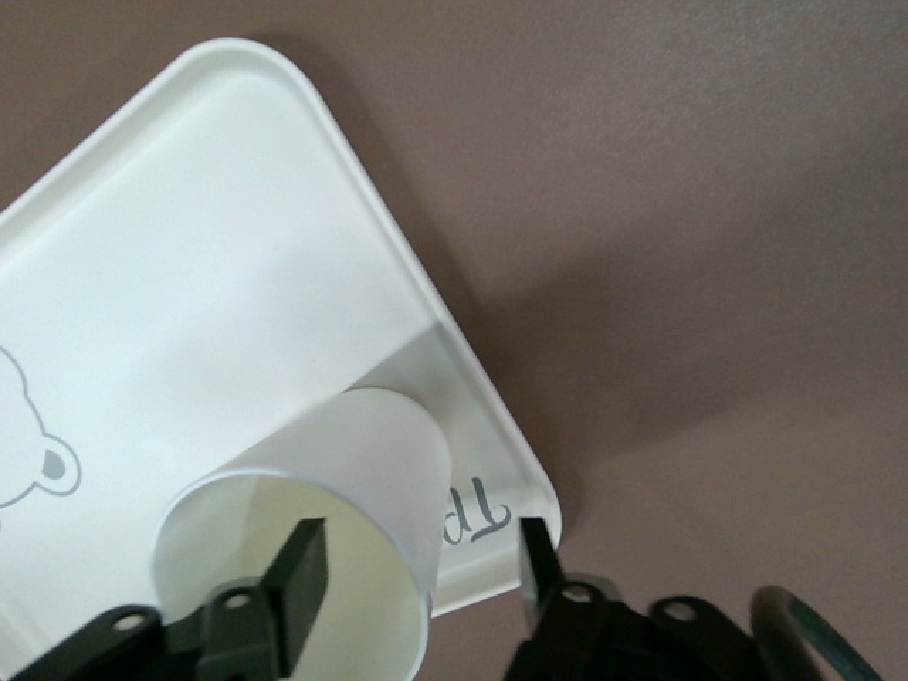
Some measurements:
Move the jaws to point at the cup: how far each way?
1.5 cm left, 2.9 cm up

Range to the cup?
Around 14.6 cm

